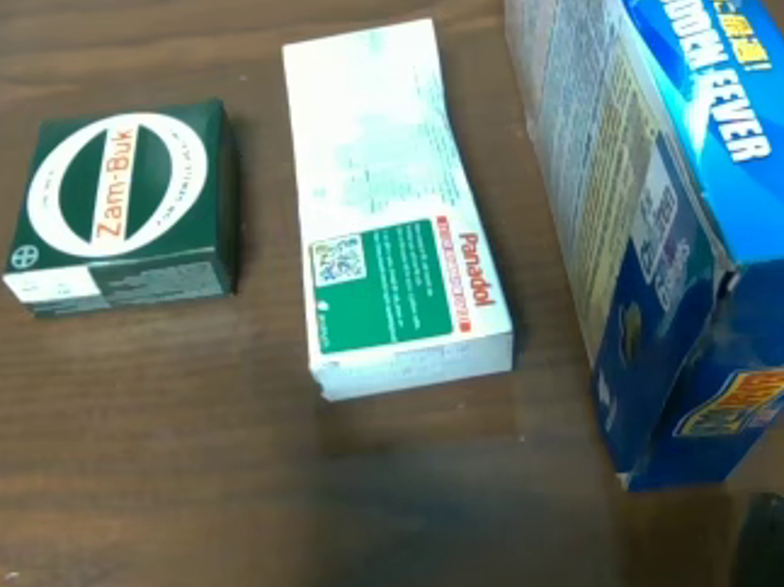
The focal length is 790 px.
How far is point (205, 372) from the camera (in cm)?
22.5
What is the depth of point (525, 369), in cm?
21.3
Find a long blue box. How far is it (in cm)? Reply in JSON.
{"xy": [678, 122], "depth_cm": 12.3}
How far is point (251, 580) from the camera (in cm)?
19.1
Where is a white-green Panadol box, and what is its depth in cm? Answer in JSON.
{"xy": [399, 209], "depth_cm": 21.5}
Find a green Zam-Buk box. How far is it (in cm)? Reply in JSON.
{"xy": [132, 200], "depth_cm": 23.2}
